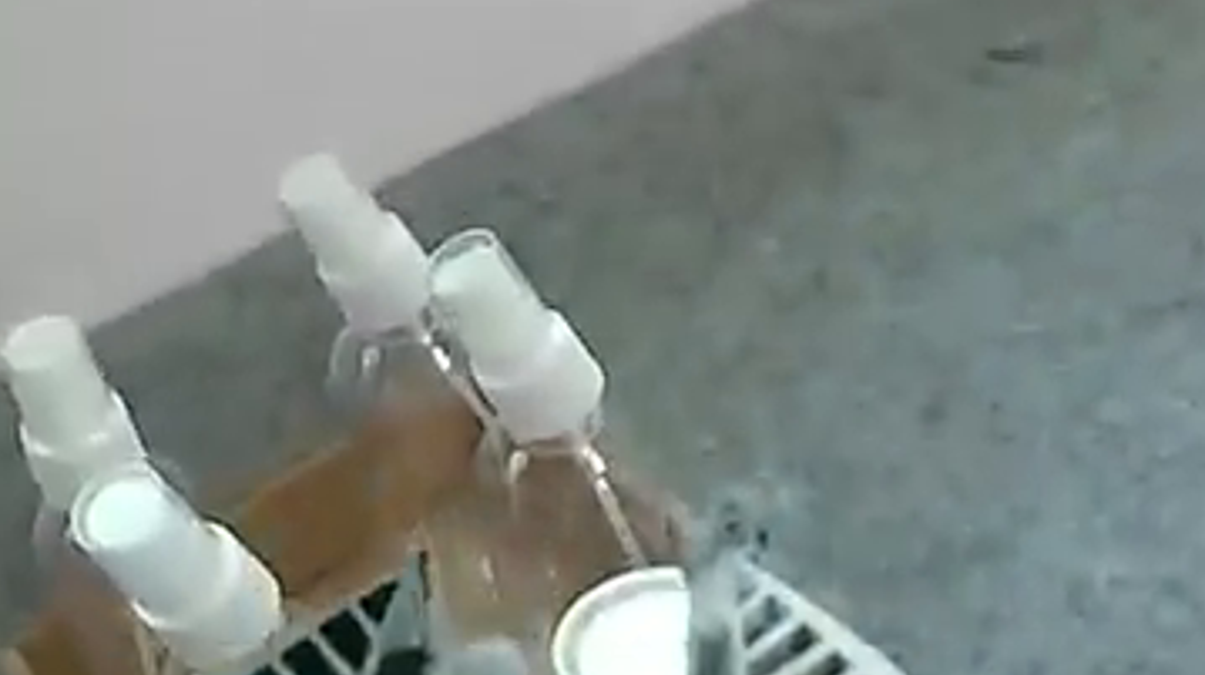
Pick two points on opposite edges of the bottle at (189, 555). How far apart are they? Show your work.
True span: about 2.1 cm
Edges: (130, 600), (227, 527)
Span in the image = sqrt((227 - 130)^2 + (600 - 527)^2) = 121 px
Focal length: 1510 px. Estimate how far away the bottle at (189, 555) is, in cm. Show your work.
Distance = focal length * true span / span in the image = 1510 * 2.1 / 121 = 26.2 cm
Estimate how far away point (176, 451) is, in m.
0.463
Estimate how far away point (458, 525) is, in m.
0.428
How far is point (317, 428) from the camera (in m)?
0.463
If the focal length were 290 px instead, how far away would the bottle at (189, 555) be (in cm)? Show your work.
Distance = focal length * true span / span in the image = 290 * 2.1 / 121 = 5.0 cm
